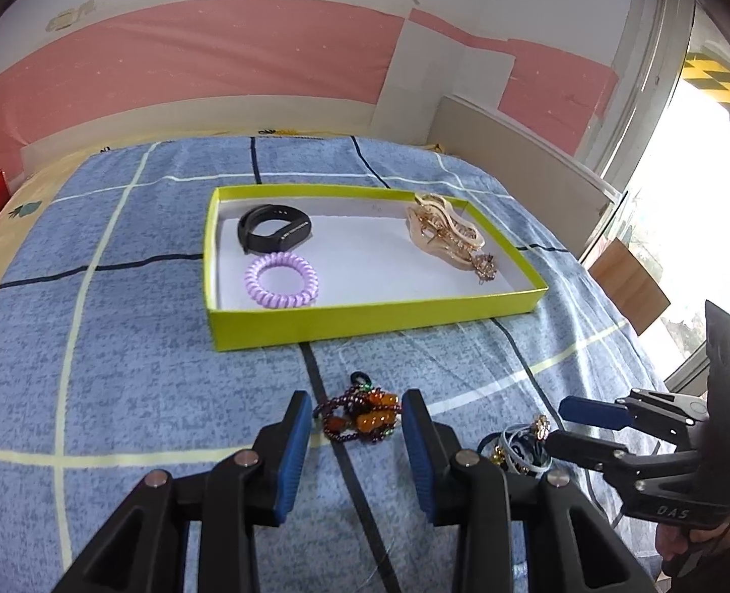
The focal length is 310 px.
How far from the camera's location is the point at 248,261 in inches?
8.69

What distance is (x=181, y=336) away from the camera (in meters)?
0.163

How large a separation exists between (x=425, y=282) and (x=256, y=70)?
48.55 inches

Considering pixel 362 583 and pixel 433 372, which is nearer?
pixel 362 583

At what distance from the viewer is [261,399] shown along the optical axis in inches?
5.96

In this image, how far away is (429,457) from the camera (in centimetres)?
7.6

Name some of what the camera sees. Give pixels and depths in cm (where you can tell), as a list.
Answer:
- yellow-green box [359,321]: 18.4 cm
- purple spiral hair tie [282,280]
- window [702,225]
- white flower charm [521,447]
- black wristband [274,228]

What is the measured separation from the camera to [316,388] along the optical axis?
165 millimetres

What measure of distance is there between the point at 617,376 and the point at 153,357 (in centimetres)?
42.0

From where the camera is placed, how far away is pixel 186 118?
0.970m

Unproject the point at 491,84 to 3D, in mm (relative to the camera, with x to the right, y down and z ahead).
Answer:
(545, -919, 1021)

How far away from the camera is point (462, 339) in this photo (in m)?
0.223

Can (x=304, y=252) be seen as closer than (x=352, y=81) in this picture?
Yes

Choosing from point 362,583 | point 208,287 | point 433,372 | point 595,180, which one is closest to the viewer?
point 362,583

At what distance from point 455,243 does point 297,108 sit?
1209 mm

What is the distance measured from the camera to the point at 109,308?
0.160m

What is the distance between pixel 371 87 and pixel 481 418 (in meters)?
1.408

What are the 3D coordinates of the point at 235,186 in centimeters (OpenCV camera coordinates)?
(-11.1, -9.7, 24.1)
